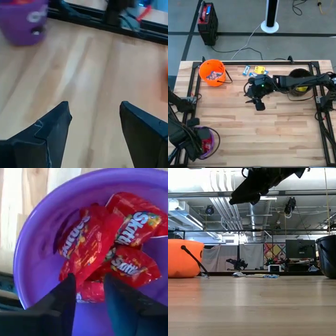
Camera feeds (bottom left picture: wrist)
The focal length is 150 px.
### What is the true 3D distance from point (159, 210) to the purple bucket at (38, 238)? Use centimeters. Reply in plain English.
The vector from point (159, 210) to the purple bucket at (38, 238) has a length of 10.5 centimeters.

### How far away from the viewer does point (23, 293) sit? Use centimeters. Reply in plain English.
Seen from the camera, point (23, 293) lies at a depth of 12.9 centimeters.

### Next: point (51, 201) or the purple bucket at (38, 238), which is closer to the camera? Reply in plain English.
Depth-wise, of point (51, 201) and the purple bucket at (38, 238), the nearer is point (51, 201).

### nearer the camera? point (159, 210) or point (31, 214)
Reply in plain English.
Looking at point (159, 210) and point (31, 214), the camera sits closer to point (31, 214).

### How far apart are point (31, 214) and point (40, 277) in real space, point to point? Use centimeters. Reply in plain English.
Point (31, 214) and point (40, 277) are 7.0 centimeters apart.

### Point (40, 277) or point (109, 307), farther from camera? Reply in plain English.
Between point (40, 277) and point (109, 307), the one lying at greater depth is point (40, 277).

### I want to know how far point (109, 307) is from point (118, 244). Use centimeters. Reply in plain English.
The distance of point (109, 307) from point (118, 244) is about 7.8 centimeters.

